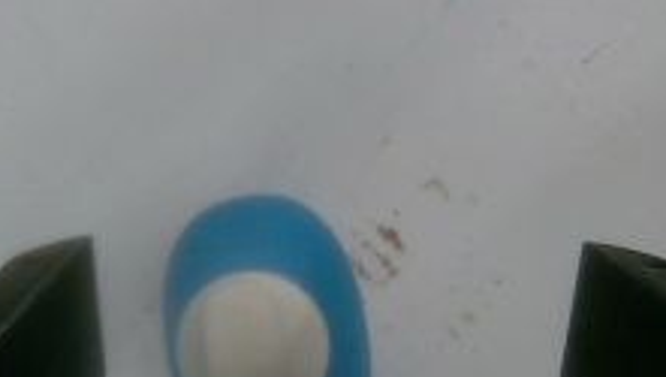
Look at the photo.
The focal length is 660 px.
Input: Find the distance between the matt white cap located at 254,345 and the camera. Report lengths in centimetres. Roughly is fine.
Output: Roughly 13 centimetres from the viewpoint.
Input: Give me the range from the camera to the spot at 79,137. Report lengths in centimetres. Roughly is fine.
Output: About 32 centimetres from the camera.
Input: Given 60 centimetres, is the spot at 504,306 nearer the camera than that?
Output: yes
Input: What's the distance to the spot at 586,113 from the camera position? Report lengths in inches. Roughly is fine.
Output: It's 13 inches away.
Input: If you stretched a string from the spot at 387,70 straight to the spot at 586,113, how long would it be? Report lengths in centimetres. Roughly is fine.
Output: Around 10 centimetres, point to point.
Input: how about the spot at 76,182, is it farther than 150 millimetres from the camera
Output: yes
